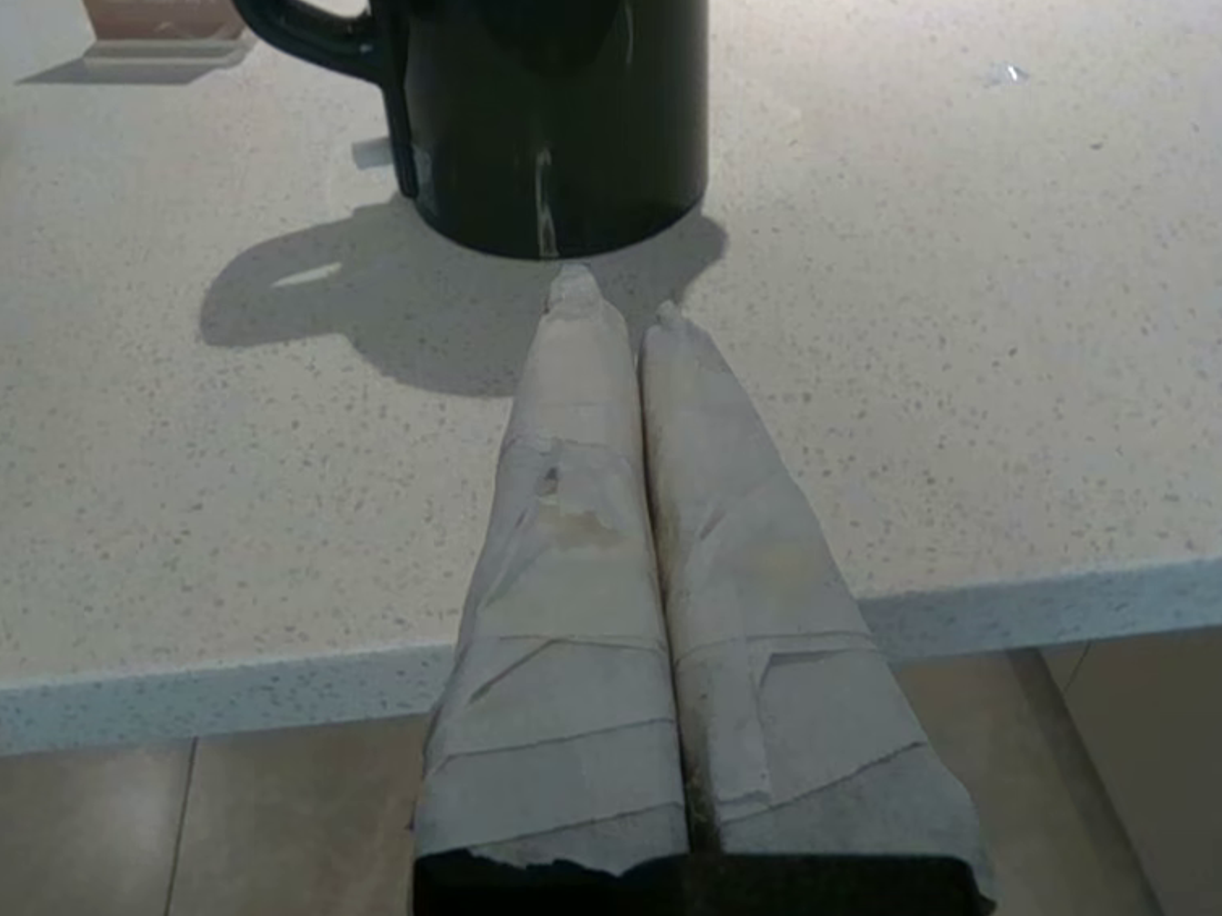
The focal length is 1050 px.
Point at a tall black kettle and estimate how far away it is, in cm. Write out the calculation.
Position in the image: (528, 34)
Edges: (274, 44), (706, 44)
Size in pixels = 706 - 274 = 432 px
Physical size: about 17.1 cm
Depth = focal length * physical size / size in pixels = 1050 * 17.1 / 432 = 41.6 cm
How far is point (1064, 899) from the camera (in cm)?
100.2
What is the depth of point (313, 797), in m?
1.173
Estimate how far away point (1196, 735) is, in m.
0.897
